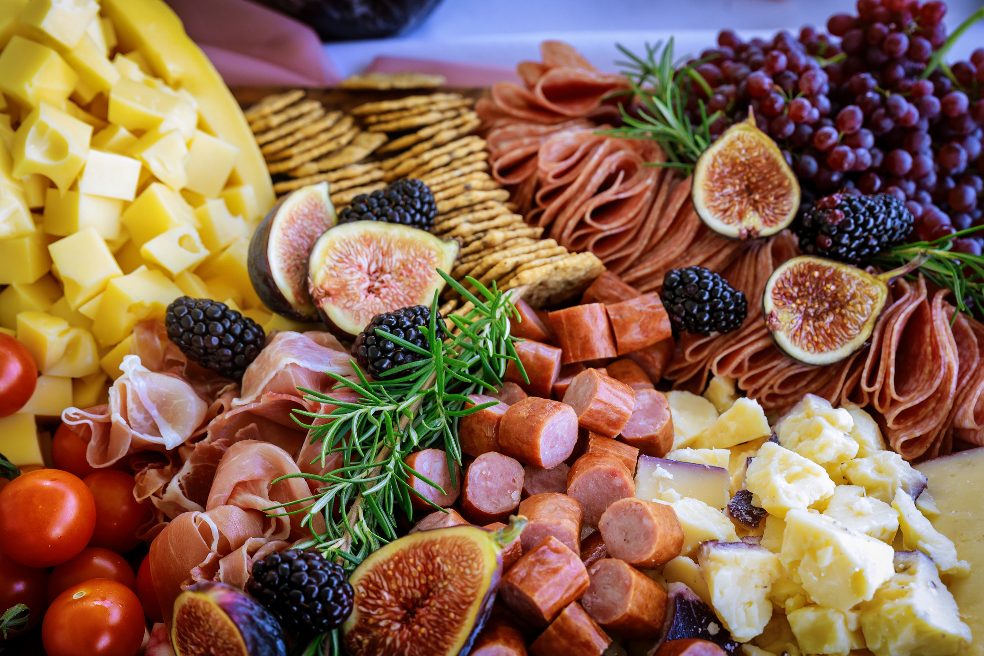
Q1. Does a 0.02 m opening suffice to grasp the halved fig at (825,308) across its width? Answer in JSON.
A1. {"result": false}

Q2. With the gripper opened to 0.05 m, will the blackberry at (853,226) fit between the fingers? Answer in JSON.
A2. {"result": true}

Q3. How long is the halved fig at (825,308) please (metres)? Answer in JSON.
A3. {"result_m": 0.056}

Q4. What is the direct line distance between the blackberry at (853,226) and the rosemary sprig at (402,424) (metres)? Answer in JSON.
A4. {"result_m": 0.159}

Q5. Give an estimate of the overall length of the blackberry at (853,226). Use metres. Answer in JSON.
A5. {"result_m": 0.039}

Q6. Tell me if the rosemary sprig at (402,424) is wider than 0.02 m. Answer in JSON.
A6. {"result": true}

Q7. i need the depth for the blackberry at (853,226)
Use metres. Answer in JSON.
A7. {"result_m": 0.250}

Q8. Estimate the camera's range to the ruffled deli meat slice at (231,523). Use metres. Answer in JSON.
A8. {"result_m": 0.210}

